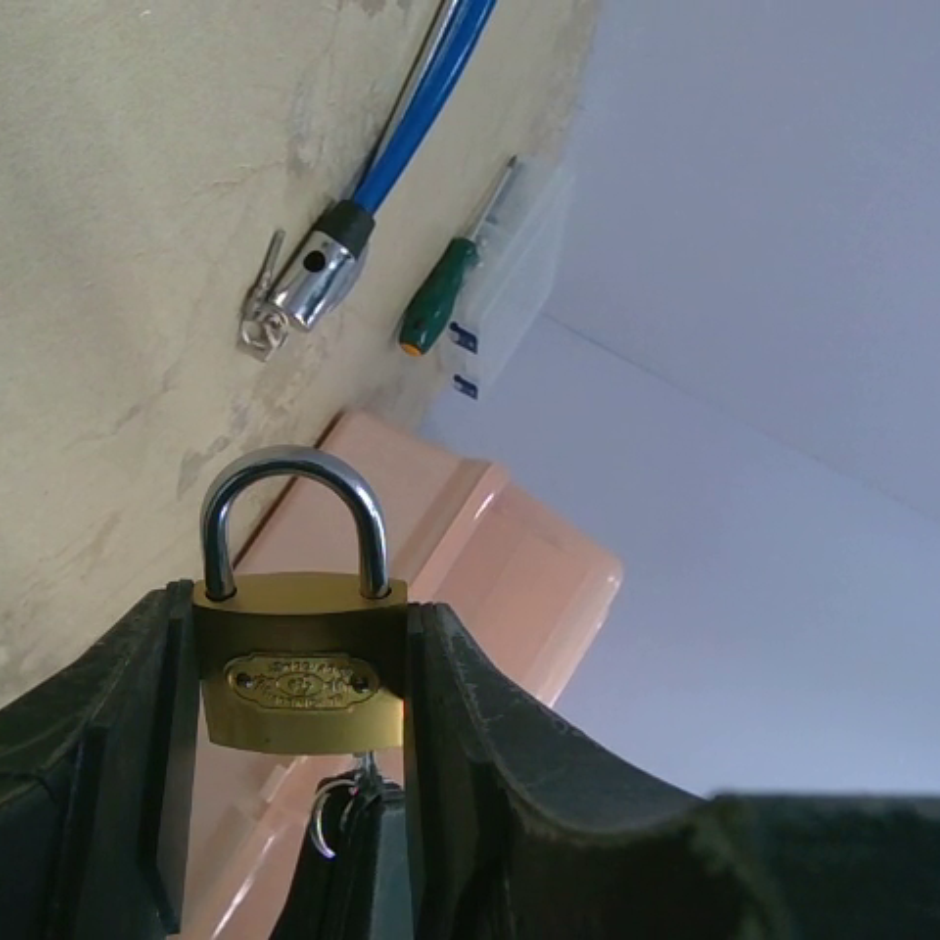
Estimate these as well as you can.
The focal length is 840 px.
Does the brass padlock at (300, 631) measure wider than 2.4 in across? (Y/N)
N
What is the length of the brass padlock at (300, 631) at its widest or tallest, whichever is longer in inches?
1.9 in
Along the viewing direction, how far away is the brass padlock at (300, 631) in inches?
5.2 in
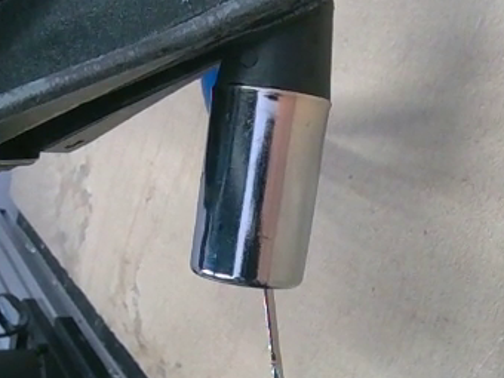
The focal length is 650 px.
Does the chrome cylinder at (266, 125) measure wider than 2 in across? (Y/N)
N
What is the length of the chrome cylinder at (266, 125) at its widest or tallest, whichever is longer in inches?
1.5 in
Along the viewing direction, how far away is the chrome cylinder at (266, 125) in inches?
4.8 in
